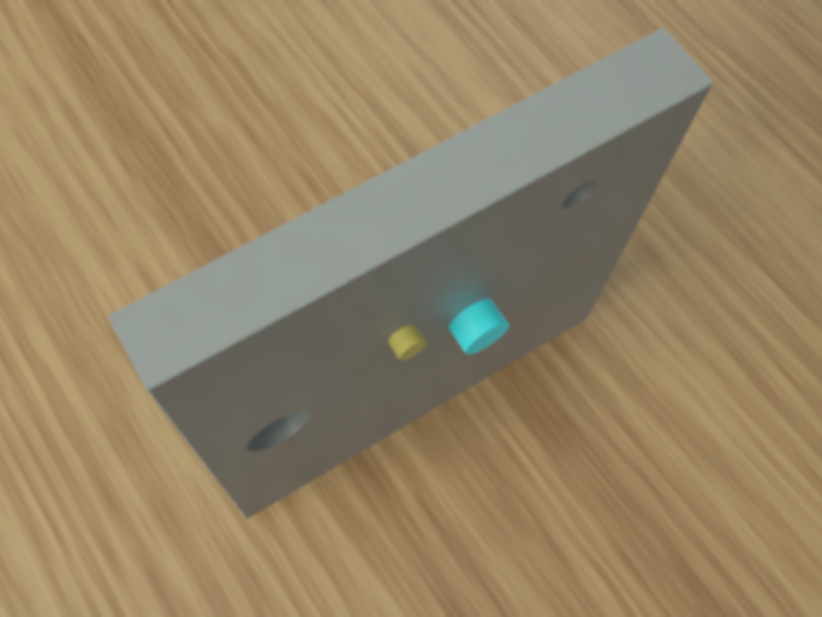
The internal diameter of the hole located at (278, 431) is 26 millimeters.
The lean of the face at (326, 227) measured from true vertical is 90°.
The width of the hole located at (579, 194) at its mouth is 13 millimeters.
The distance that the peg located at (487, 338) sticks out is 11 millimeters.
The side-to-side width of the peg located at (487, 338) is 19 millimeters.
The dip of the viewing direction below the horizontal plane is 66°.
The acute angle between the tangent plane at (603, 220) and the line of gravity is 0°.
